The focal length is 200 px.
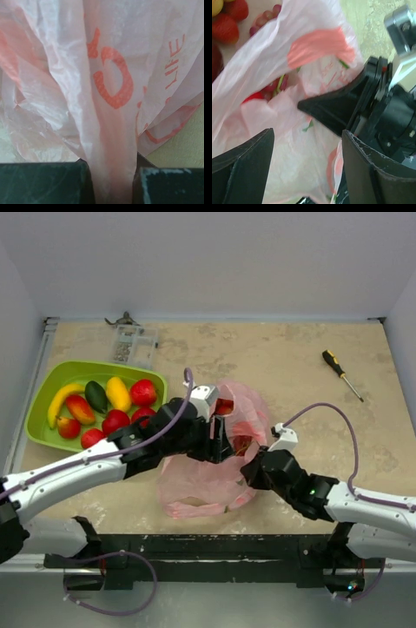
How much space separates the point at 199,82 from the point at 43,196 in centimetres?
15.1

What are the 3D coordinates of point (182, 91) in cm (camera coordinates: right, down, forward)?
(6.3, -0.8, 15.0)

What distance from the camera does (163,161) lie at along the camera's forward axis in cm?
17.3

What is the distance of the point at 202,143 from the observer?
0.507 ft

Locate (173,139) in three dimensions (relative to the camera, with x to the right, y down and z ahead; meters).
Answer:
(0.063, 0.033, 0.168)

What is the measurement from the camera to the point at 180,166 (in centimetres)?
16.4

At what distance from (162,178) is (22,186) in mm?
23

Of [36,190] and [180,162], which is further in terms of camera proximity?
[180,162]

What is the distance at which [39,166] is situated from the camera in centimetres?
3.4

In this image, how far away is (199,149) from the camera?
0.511ft

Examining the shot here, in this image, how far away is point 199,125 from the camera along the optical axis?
156 millimetres

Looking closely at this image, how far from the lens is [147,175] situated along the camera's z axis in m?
0.03

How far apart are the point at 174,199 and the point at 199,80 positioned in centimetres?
14.2

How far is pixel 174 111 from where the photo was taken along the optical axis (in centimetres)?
15.6

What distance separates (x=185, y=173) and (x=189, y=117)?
0.460 feet

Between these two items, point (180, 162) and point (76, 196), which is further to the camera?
point (180, 162)

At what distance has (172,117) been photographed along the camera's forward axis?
16.1cm

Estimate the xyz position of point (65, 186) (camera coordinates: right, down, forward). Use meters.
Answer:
(-0.006, 0.013, 0.032)
